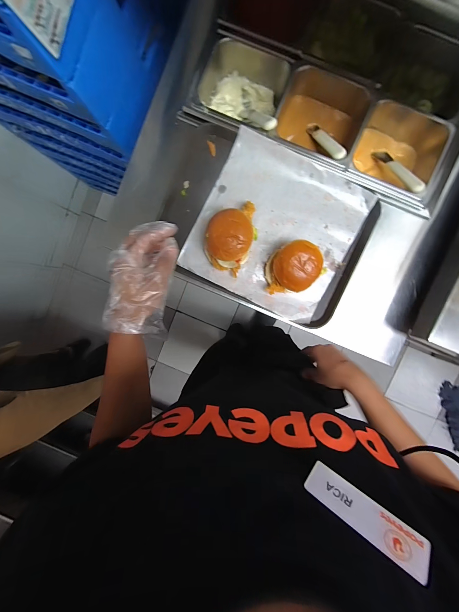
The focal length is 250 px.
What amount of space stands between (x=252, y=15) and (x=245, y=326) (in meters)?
1.073

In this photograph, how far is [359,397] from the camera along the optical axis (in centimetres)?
40.3

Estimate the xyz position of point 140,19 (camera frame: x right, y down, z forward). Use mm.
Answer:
(-183, -592, 526)

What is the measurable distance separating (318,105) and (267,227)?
282 mm

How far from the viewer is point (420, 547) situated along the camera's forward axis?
6.28 inches

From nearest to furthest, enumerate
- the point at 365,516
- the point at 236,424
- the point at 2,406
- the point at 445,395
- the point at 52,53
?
1. the point at 365,516
2. the point at 236,424
3. the point at 52,53
4. the point at 2,406
5. the point at 445,395

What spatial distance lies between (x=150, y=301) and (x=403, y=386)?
1485mm

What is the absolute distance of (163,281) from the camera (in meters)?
0.325

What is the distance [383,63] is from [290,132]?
21.1 cm

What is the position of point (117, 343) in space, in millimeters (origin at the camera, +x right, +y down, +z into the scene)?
(-142, 48, 324)

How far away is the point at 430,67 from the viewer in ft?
1.745

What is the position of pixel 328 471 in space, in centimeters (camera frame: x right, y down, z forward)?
(7.6, 12.7, 19.6)

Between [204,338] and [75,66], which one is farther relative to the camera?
[204,338]

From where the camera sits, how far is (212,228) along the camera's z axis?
46.4 cm

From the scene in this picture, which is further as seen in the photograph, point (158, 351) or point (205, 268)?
point (158, 351)

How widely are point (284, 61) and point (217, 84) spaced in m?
0.147

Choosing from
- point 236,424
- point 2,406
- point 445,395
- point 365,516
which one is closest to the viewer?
point 365,516

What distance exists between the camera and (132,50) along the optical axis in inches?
21.45

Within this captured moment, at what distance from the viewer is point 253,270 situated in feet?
1.761

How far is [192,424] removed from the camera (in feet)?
0.759

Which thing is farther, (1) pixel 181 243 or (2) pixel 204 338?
(2) pixel 204 338

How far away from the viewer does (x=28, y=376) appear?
23.70 inches

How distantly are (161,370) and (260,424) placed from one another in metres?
1.215
